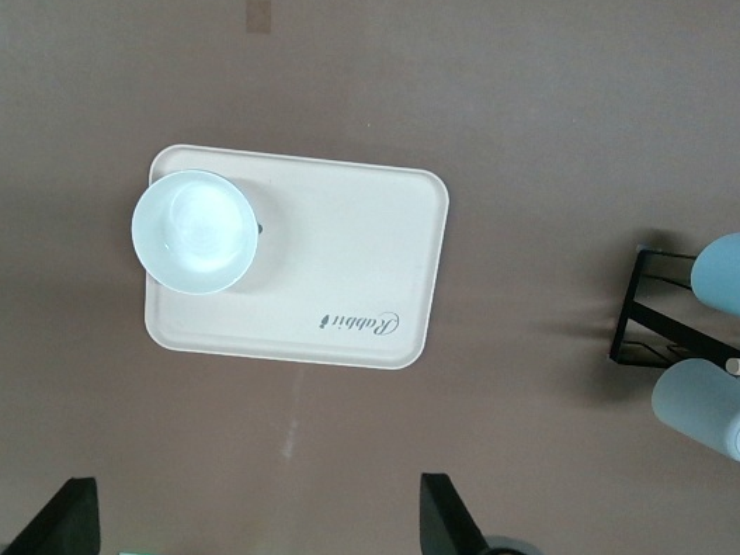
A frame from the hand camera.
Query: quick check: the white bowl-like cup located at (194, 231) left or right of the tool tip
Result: Pretty sure it's left.
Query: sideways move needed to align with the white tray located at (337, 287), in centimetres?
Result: I'd say 5.4 centimetres right.
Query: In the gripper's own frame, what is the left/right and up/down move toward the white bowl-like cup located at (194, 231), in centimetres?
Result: You'd move 9.4 centimetres left and 7.8 centimetres up.
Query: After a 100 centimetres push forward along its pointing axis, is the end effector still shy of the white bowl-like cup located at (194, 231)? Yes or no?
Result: no
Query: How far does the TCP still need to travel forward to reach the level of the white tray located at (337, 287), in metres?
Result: The white tray located at (337, 287): 0.428 metres.
